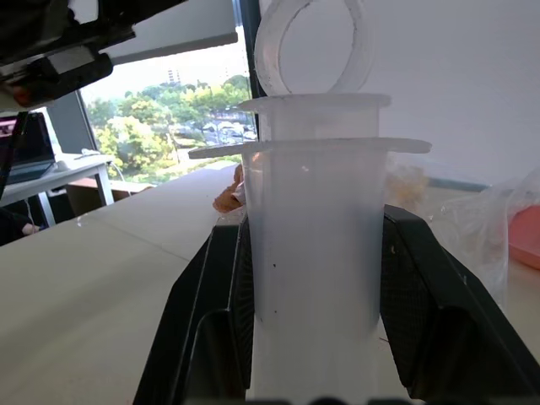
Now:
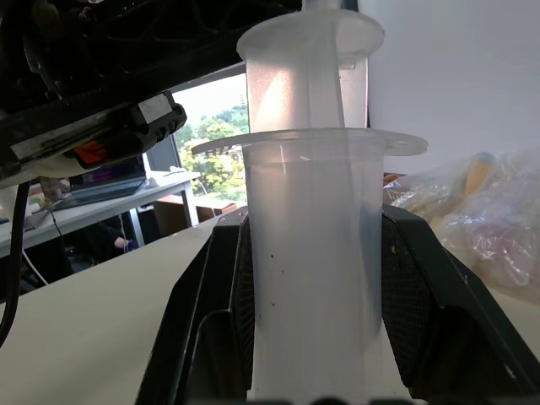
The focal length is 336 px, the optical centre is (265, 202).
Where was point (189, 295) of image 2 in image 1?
on the gripper
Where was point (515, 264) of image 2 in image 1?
hidden
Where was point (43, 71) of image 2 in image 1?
out of view
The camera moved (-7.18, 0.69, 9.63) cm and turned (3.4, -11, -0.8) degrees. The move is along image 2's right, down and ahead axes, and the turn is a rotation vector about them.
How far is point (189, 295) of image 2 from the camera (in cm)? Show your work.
Match in image 1: it moves with the camera, so can't triangulate
Estimated depth ≈ 6.4 cm
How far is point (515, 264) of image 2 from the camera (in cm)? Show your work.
Match in image 1: hidden, so can't triangulate
Estimated depth ≈ 29.8 cm
